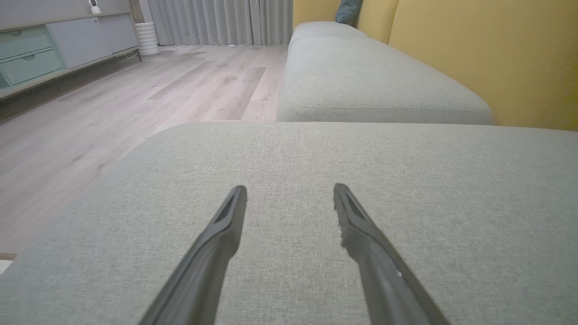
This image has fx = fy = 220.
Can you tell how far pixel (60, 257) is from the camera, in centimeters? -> 18.7 centimeters
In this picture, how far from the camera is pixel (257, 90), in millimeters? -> 1604 millimeters
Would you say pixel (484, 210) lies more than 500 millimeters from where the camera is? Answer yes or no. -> no
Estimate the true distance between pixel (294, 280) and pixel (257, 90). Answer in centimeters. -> 160.9 centimeters
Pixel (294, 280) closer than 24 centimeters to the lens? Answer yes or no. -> yes
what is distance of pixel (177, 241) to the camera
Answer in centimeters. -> 19.0 centimeters
